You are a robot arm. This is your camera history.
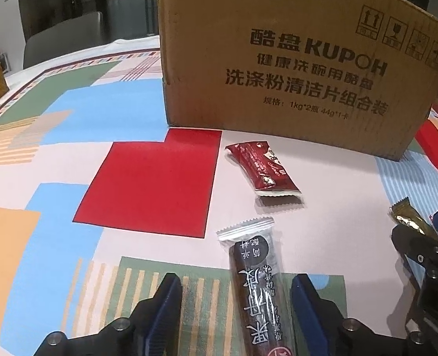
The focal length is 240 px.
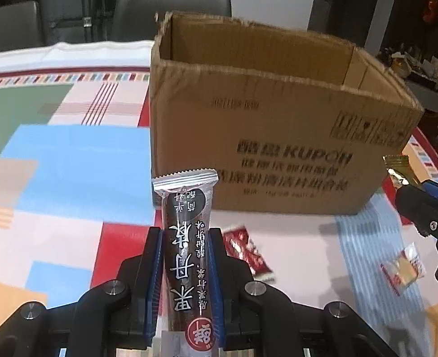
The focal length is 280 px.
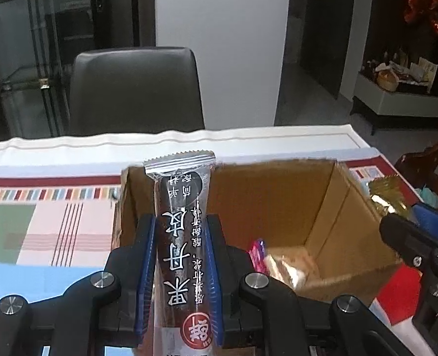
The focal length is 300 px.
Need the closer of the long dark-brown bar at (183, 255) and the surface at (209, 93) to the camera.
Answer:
long dark-brown bar at (183, 255)
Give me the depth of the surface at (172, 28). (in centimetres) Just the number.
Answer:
114.1
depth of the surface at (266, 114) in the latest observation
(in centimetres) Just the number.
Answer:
149.5
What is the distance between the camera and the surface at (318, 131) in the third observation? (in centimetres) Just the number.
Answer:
67.9
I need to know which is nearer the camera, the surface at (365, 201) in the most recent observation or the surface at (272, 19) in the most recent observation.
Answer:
surface at (365, 201) in the most recent observation
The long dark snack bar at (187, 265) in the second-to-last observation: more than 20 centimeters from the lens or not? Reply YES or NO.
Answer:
NO
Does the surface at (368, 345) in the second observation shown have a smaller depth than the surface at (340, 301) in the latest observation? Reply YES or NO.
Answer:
YES
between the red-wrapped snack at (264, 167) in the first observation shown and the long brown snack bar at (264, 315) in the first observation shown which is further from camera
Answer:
red-wrapped snack
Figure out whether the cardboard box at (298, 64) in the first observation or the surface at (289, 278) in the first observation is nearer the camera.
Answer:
surface at (289, 278) in the first observation
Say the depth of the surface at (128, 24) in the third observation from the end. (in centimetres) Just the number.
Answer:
124.4
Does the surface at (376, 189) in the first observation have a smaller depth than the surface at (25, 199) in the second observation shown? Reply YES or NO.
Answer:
YES
